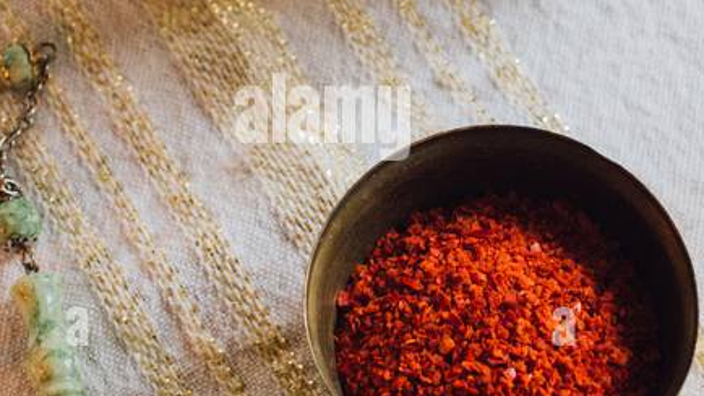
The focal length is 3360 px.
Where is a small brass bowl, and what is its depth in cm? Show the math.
Pixel: (529, 177)
Opposite edges: (318, 237), (696, 286)
Span in pixels = √((696 - 318)² + (286 - 237)²) = 381 px
Real span ≈ 6.2 cm
Depth = focal length · real span / span in pixels = 3360 · 6.2 / 381 = 54.7 cm
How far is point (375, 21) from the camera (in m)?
0.588
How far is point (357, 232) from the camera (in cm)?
54.6
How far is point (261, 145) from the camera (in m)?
0.578
